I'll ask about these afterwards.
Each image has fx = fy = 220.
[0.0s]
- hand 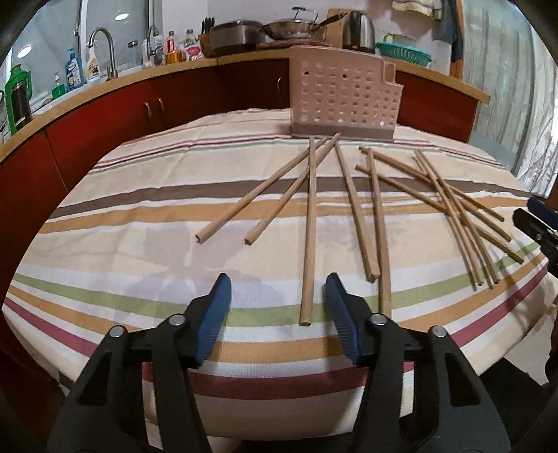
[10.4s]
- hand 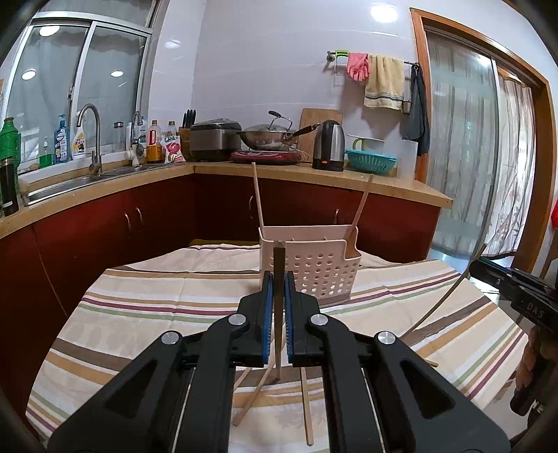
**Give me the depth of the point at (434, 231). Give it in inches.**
26.9 inches.

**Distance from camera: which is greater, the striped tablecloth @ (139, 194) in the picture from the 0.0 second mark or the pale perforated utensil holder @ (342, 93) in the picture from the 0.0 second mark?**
The pale perforated utensil holder.

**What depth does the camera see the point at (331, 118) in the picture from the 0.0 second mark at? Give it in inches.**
11.5 inches.

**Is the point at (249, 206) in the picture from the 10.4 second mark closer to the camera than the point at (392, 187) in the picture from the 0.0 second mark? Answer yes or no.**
No.

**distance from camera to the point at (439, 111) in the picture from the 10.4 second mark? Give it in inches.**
42.8 inches.

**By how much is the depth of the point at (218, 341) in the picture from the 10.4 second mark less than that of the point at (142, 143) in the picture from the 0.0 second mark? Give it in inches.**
11.6 inches.

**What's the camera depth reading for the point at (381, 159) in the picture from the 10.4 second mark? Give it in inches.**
35.6 inches.

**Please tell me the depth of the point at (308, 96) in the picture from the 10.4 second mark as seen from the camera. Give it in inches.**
46.4 inches.

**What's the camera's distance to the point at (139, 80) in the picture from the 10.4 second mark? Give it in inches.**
40.4 inches.

